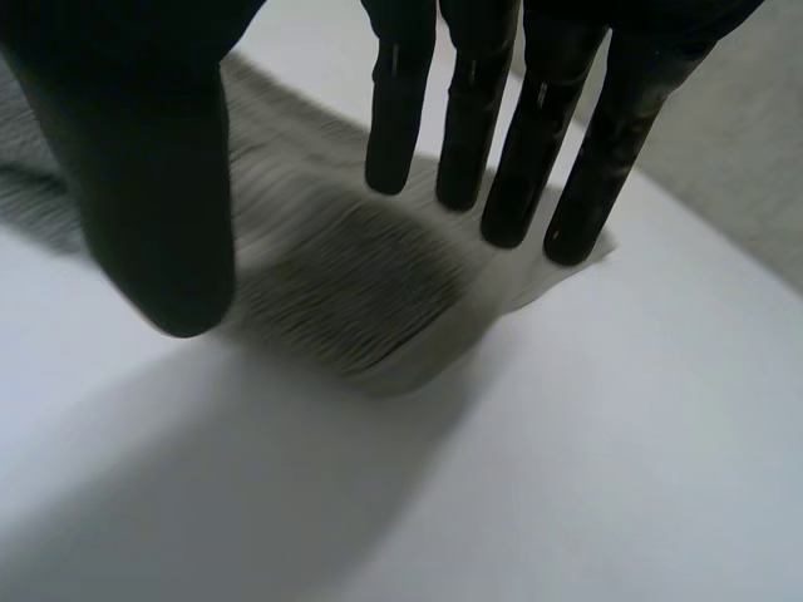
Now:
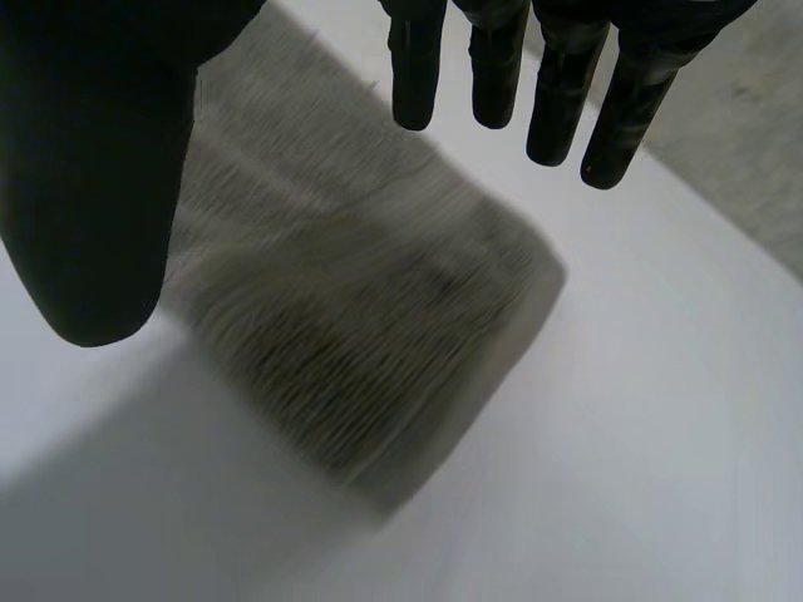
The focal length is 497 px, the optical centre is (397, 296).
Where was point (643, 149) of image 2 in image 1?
[733, 238]
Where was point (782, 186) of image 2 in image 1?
out of view
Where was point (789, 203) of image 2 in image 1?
out of view
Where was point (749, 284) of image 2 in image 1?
out of view
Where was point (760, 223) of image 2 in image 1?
out of view
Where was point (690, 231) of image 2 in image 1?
[797, 329]
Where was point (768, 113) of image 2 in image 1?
out of view
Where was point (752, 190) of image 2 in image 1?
out of view
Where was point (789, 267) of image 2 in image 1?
out of view
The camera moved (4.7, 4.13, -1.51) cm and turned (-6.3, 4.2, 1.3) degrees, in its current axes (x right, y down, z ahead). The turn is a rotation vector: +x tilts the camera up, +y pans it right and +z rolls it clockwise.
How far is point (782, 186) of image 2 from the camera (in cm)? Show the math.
Match in image 1: out of view, so can't triangulate
Depth ≈ 56.2 cm
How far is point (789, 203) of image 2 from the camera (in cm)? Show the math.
Match in image 1: out of view, so can't triangulate
Depth ≈ 56.6 cm
